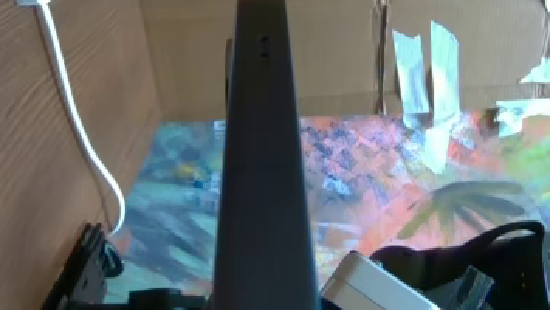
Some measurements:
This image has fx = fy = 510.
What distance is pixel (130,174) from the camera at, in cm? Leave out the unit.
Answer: 81.5
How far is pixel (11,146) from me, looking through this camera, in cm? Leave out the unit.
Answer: 48.5
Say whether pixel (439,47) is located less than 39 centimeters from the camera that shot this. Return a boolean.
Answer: false
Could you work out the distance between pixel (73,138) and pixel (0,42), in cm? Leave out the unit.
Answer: 17.0
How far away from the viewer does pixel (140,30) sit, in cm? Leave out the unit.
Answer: 89.6
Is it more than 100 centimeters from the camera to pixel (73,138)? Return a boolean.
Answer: false
